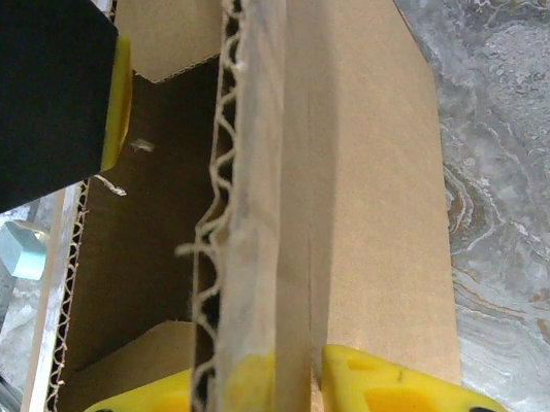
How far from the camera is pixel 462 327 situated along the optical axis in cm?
21.9

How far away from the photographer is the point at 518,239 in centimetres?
21.3

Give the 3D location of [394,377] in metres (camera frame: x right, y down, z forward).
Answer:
(0.023, 0.032, 0.074)

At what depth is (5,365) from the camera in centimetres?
54.1

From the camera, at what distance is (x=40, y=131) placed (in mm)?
88

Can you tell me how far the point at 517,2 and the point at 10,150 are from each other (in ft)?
0.924

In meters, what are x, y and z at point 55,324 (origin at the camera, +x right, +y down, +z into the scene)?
(-0.096, 0.052, 0.176)

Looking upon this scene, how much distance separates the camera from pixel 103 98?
0.101 metres

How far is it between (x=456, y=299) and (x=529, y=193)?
0.071 metres

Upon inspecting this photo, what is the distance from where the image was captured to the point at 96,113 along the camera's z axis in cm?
10.0

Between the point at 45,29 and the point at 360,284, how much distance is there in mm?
107

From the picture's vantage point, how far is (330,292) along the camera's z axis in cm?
11.2

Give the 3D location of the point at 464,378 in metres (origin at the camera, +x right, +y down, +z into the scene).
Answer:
(0.103, 0.094, 0.212)

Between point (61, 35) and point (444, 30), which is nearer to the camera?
point (61, 35)

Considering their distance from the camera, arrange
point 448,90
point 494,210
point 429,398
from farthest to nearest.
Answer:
point 448,90
point 494,210
point 429,398

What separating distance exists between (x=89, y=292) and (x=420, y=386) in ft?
0.526

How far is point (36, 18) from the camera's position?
8.2 cm

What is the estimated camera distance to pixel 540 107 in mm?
222

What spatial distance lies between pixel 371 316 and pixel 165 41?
0.155 metres

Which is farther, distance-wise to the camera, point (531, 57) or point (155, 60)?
point (531, 57)

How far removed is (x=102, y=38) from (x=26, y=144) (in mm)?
31

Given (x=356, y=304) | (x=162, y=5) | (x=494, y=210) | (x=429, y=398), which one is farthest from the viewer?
(x=494, y=210)

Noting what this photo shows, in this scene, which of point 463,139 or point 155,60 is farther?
point 463,139
